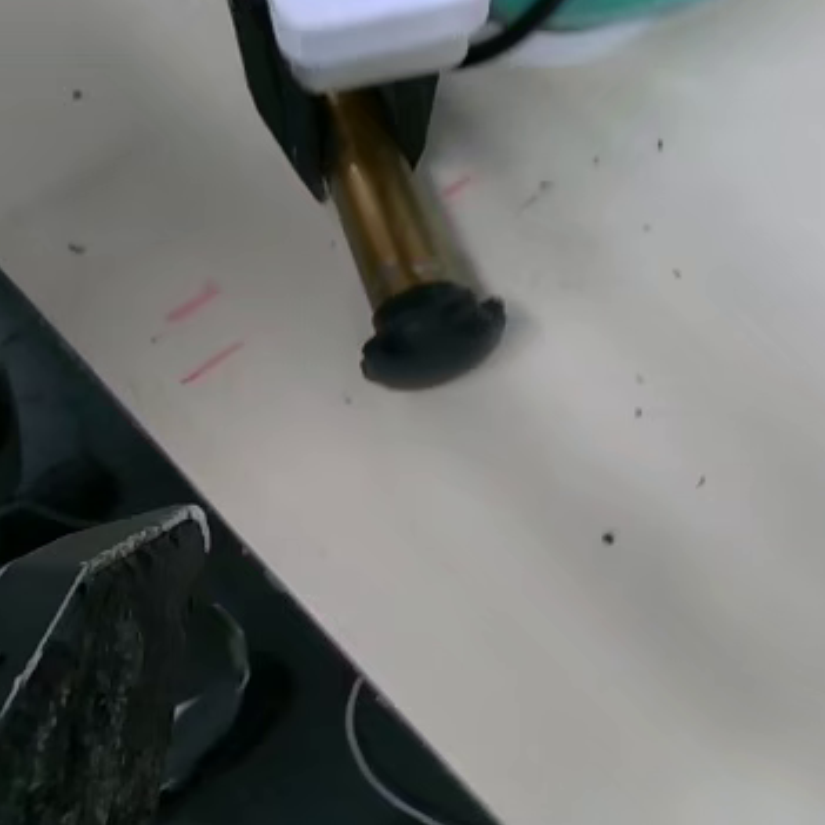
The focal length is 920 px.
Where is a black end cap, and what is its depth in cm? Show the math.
Location: (436, 330)
Edge pixels: (372, 336), (499, 336)
Apparent size = 499 − 372 = 127 px
Real size ≈ 3.7 cm
Depth = focal length × real size / apparent size = 920 × 3.7 / 127 = 26.8 cm
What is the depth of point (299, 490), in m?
0.280
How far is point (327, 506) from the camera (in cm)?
28.0
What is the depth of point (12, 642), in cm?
6.8
